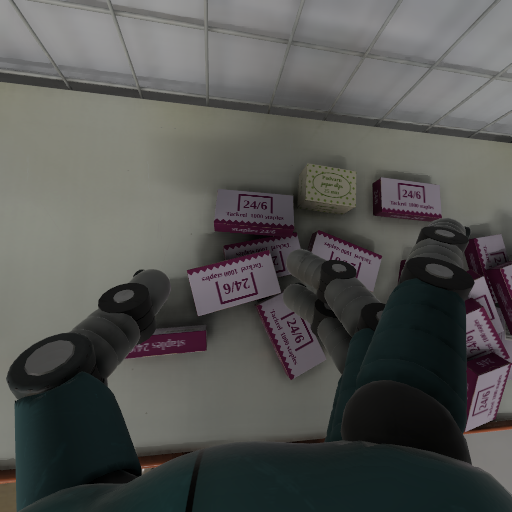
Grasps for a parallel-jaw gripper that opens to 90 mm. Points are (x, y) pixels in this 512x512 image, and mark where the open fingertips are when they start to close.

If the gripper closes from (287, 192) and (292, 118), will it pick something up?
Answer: No

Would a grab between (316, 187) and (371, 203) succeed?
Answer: No

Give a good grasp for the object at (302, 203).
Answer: [[322, 222], [323, 164]]

